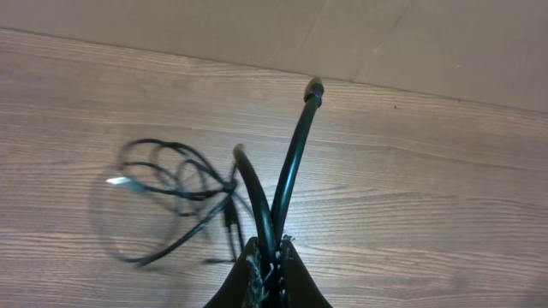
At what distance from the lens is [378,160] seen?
61.1cm

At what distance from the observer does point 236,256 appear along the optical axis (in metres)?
0.495

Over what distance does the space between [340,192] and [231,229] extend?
0.231 m

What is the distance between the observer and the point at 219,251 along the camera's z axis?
49.1cm

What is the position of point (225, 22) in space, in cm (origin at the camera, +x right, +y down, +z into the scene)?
(-9.2, -24.4, 51.3)

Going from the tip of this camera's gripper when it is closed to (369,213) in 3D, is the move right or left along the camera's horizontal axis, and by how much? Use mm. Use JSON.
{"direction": "right", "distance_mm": 194}

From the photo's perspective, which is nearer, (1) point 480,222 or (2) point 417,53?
(2) point 417,53

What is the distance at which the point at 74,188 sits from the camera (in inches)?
18.76

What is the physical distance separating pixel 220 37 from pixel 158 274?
1.472 feet

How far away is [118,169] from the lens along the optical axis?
1.642ft

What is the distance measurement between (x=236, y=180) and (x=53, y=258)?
31.8 centimetres

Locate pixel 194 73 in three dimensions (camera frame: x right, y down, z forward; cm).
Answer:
(-17.1, -17.3, 59.2)

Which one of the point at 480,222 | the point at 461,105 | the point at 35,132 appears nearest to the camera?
the point at 35,132

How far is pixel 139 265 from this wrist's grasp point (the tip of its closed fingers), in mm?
454

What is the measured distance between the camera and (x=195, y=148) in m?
0.541

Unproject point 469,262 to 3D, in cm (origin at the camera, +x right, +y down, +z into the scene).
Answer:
(40.9, 22.7, 57.9)

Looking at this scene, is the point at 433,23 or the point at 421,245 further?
the point at 421,245

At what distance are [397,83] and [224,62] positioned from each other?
411mm

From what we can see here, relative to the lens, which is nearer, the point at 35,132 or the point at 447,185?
the point at 35,132

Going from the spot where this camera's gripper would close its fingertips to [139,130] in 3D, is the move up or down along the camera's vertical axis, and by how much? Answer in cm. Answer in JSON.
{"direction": "up", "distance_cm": 8.0}

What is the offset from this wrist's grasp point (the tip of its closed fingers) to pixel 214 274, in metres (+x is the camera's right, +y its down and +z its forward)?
(-0.104, 0.173, 0.383)

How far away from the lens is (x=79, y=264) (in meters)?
0.443

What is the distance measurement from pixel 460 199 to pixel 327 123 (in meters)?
0.346

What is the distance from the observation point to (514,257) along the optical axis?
602 millimetres

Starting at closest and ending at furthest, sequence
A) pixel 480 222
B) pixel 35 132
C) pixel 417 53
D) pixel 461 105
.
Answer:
1. pixel 35 132
2. pixel 417 53
3. pixel 480 222
4. pixel 461 105

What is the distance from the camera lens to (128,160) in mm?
509

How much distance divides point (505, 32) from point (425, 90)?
0.194 metres
